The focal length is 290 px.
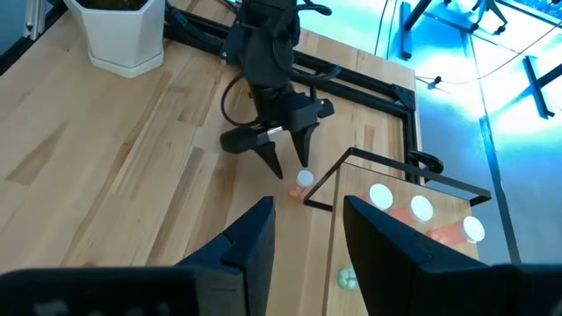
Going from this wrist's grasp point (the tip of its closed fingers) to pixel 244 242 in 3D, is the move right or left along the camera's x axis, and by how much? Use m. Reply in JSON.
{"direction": "left", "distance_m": 0.021}

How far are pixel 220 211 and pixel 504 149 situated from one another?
2.42 meters

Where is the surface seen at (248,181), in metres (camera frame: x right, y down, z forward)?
(-0.063, 0.039, 0.482)

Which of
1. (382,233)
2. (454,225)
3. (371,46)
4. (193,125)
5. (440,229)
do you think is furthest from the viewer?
(371,46)

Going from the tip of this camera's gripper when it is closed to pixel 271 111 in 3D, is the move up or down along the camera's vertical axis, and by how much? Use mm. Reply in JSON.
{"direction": "up", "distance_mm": 84}

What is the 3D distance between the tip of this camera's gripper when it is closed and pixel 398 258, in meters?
0.05

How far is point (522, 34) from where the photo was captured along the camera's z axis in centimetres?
305.2

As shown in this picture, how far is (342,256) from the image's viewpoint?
0.31 m

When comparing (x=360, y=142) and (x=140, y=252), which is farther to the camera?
(x=360, y=142)

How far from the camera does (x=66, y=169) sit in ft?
1.34

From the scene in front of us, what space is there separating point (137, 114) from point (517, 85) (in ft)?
10.70

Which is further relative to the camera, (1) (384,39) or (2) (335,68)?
(1) (384,39)

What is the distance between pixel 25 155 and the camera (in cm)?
40.2

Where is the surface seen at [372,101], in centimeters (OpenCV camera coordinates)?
(19.5, -12.8, 64.1)

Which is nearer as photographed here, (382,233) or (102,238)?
(382,233)

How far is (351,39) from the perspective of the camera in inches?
87.54

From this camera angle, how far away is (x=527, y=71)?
2.79 m

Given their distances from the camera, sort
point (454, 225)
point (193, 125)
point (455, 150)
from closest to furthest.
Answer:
point (454, 225) < point (193, 125) < point (455, 150)

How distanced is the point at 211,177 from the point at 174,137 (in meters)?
0.10

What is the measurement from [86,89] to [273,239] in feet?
1.72

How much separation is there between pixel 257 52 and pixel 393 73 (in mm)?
499

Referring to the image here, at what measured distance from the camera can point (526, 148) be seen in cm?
219.4

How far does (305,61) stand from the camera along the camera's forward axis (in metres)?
0.64

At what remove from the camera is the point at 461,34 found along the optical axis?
9.072ft

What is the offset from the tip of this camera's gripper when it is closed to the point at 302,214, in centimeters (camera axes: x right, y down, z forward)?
(1.7, 7.7, 37.2)

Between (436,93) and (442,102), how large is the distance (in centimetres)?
8.7

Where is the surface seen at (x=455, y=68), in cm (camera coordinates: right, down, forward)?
(146.6, -77.5, 244.9)
